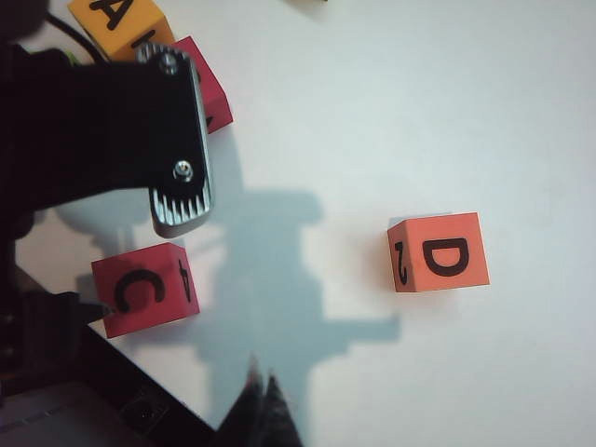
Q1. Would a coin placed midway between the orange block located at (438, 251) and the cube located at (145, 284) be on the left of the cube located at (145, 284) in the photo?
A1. No.

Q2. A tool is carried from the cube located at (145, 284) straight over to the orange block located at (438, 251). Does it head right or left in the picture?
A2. Right.

